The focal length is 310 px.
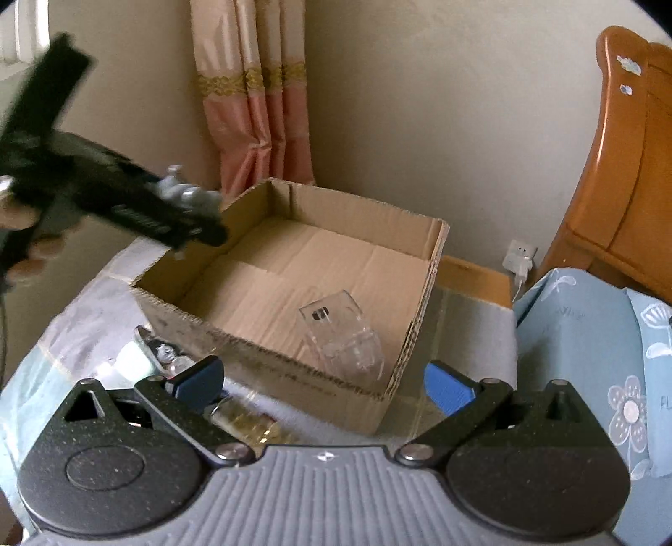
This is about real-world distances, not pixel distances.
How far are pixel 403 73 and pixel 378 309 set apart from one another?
0.685 meters

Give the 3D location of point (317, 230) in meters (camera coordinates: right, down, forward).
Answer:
(-0.012, -0.081, 0.432)

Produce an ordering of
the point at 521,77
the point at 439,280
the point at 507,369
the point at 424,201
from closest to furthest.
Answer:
the point at 507,369
the point at 439,280
the point at 521,77
the point at 424,201

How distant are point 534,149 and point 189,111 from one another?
2.836 feet

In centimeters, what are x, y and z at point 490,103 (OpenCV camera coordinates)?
(41.2, -46.1, 60.2)

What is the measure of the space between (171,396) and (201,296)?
274 mm

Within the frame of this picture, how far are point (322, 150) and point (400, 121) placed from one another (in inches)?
11.07

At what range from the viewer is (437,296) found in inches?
14.35

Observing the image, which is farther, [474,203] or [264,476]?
[474,203]

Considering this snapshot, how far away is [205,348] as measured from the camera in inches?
10.24

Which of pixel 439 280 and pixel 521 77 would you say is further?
pixel 521 77

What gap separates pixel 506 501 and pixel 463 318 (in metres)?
0.333

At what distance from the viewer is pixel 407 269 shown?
1.259ft

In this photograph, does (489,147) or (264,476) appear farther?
(489,147)

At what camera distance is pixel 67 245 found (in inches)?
18.67

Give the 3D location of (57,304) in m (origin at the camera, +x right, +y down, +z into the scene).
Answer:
(-0.575, 0.034, 0.486)

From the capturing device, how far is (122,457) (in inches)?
1.76

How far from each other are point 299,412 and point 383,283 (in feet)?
0.586

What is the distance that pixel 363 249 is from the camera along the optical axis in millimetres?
407

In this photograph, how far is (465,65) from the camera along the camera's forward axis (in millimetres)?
568

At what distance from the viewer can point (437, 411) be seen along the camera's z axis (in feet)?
0.858

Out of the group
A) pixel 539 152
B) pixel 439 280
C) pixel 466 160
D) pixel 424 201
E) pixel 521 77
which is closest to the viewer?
pixel 439 280

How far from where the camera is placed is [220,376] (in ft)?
0.412
